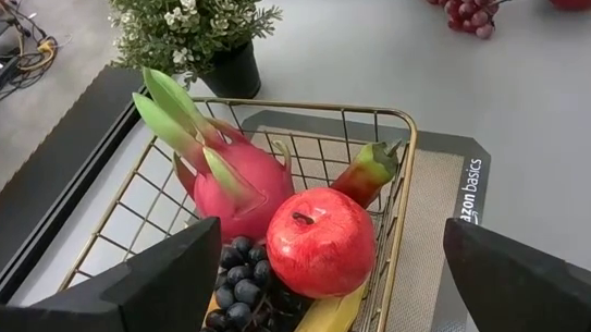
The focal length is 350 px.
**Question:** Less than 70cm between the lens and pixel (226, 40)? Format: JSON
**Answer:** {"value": true}

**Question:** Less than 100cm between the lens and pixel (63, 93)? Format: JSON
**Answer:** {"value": false}

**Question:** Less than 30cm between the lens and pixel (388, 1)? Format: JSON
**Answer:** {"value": false}

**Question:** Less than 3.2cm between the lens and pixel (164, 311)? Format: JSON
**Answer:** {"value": false}

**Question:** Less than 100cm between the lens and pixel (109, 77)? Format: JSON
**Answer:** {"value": false}

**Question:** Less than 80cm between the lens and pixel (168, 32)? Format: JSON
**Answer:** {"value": true}

